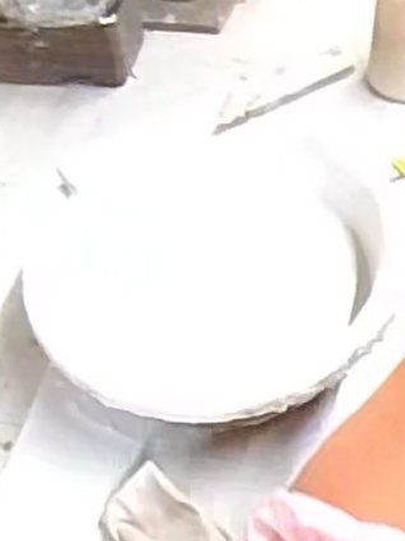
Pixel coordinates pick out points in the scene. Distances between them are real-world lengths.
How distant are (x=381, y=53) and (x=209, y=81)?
13.9 cm

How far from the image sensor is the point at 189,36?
817mm

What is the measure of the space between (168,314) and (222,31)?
388mm

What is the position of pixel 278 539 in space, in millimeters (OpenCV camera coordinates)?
(24, 86, 277)

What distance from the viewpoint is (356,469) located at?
275 mm

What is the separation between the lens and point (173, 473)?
20.33 inches

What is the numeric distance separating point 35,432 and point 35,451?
1.3 centimetres

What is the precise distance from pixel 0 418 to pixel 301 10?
479 mm

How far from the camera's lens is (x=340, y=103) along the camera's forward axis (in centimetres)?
73.7

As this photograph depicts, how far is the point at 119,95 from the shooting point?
0.78 meters

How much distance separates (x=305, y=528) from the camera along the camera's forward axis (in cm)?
26.9

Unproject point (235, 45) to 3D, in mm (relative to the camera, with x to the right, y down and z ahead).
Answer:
(29, -191, 807)

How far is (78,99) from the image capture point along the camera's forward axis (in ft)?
2.56

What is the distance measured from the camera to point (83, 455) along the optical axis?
0.54 m

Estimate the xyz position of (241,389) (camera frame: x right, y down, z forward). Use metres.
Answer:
(0.021, 0.063, 0.469)

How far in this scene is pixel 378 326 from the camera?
0.49 m
